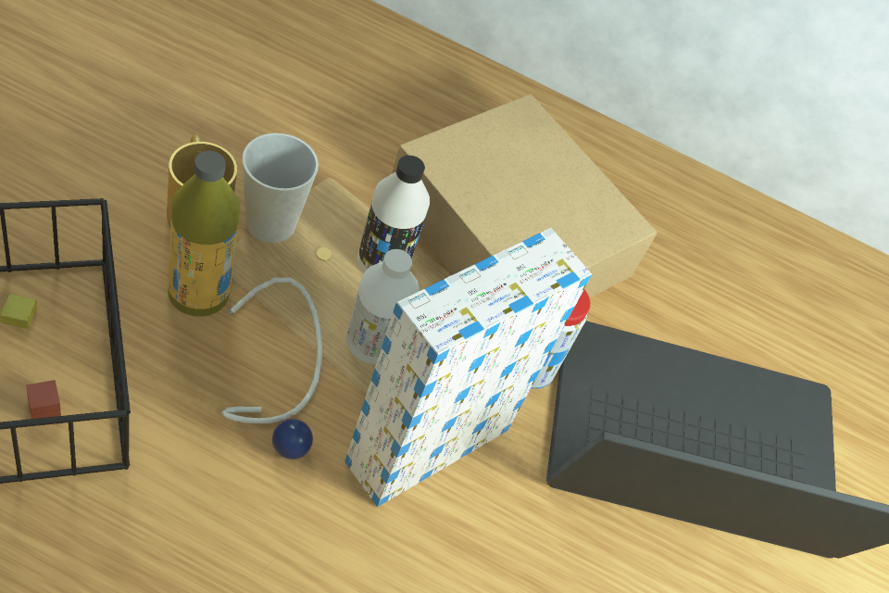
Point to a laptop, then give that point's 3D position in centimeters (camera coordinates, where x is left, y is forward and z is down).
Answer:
(710,426), at (-31.2, 137.7, 15.2)

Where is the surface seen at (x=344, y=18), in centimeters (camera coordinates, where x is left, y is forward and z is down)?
(14.1, 166.5, -39.4)

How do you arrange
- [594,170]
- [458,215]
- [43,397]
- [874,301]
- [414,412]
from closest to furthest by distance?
1. [414,412]
2. [43,397]
3. [458,215]
4. [594,170]
5. [874,301]

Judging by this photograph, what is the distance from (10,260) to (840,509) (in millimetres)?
920

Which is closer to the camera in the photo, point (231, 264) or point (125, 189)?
point (231, 264)

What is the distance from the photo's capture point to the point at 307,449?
48.44 inches

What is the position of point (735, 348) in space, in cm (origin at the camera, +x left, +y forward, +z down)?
(-36.5, 147.0, 6.5)

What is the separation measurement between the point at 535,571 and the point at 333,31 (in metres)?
0.816

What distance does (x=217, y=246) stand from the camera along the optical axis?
4.032 feet

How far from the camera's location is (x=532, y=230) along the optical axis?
138.6 centimetres

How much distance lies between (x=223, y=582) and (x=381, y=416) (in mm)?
228

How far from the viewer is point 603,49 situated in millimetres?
1589

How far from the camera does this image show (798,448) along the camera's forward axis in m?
1.386

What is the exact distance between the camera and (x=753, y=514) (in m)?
1.224

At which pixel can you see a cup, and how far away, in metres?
(278, 170), 1.396 metres

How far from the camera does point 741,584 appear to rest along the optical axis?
1280mm

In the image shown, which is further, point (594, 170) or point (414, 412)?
point (594, 170)

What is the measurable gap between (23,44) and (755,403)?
1021mm

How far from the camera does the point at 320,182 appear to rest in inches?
58.18
